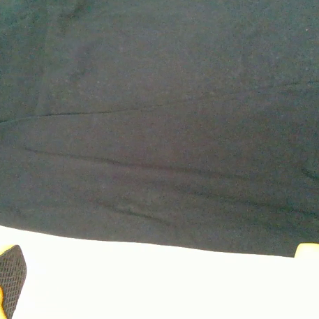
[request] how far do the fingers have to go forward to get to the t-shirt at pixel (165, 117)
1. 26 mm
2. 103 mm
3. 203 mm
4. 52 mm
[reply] 3.
